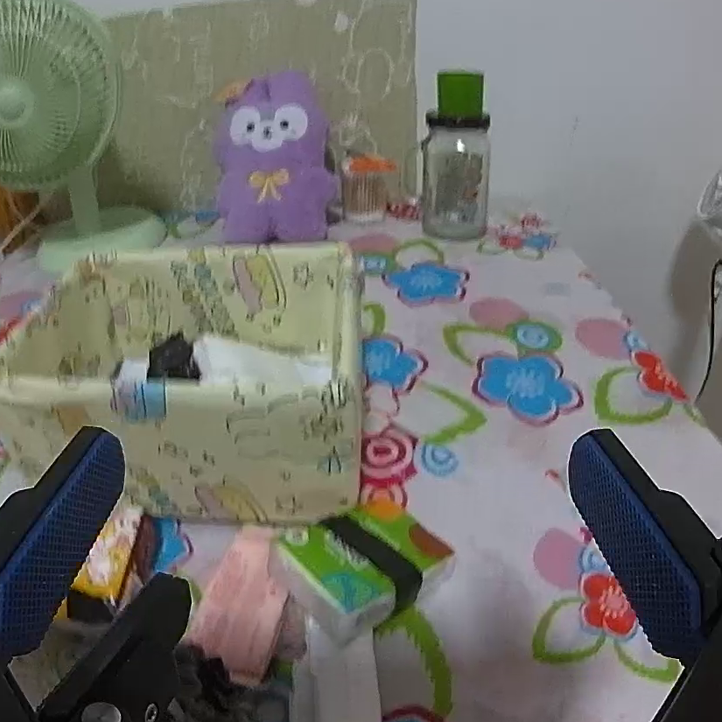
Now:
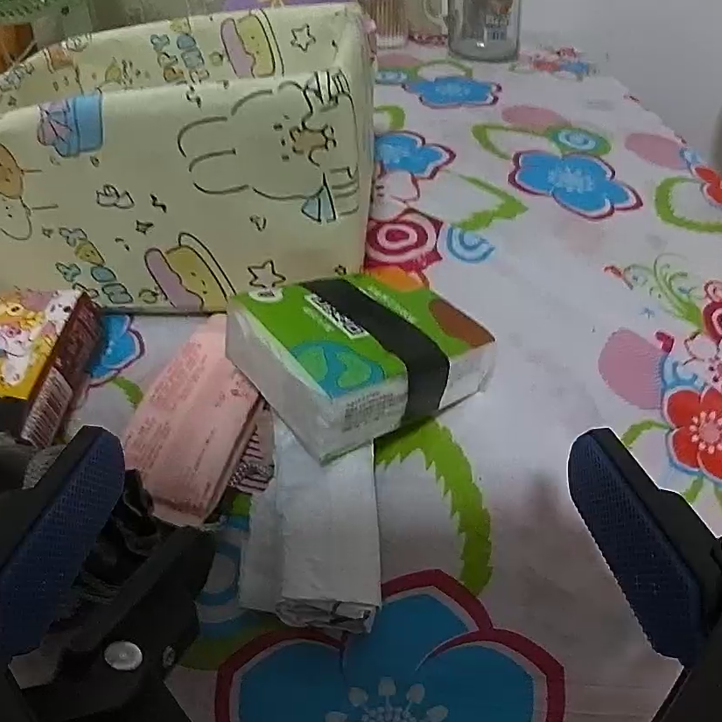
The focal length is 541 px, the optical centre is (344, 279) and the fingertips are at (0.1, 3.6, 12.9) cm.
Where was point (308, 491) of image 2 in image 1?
[332, 661]
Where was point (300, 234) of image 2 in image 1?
[316, 481]
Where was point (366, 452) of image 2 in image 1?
[368, 636]
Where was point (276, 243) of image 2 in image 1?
[298, 486]
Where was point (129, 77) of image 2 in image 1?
[152, 295]
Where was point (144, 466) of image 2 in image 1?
[214, 647]
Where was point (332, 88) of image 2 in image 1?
[341, 396]
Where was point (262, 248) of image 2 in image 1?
[287, 488]
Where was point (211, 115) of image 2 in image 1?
[252, 414]
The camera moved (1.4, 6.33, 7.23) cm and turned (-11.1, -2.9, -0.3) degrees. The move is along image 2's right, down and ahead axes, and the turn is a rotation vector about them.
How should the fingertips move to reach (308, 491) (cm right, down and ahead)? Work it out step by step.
Same point in image 1: (332, 661)
Lens distortion: large, but it mostly cancels out here
Without the rotation = (332, 661) rotated by (11.1, 2.9, 0.3) degrees = (358, 521)
Disparity in x = 358 - 308 = 50 px
Pixels from centre = 358 - 344 = 14 px
Depth = (focal length * move right - pixels from centre * move ahead) / disparity = (541 * 1.4 - 14 * 7.23) / 50 = (757.4 - 101.22) / 50 = 656.18 / 50 = 13.1 cm
Right of the camera: about -0.9 cm
Down from the camera: about 5.4 cm
Offset = (right, down, depth) - fingertips = (-0.9, 5.4, 13.1) - (0.1, 3.6, 12.9) = (-1.0, 1.8, 0.2) cm
Between the fingers? maybe
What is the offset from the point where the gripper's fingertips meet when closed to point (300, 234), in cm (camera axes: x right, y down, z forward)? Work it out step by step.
Same point in image 1: (316, 481)
Lens distortion: too large to triangulate
Depth: about 18.8 cm
Right of the camera = (x - centre x) * depth / focal length = (300 - 344) * 18.8 / 541 = -1.5 cm
Down from the camera = (y - centre y) * depth / focal length = (234 - 279) * 18.8 / 541 = -1.6 cm
Offset = (right, down, depth) - fingertips = (-1.5, -1.6, 18.8) - (0.1, 3.6, 12.9) = (-1.6, -5.2, 5.9) cm
Between the fingers? no
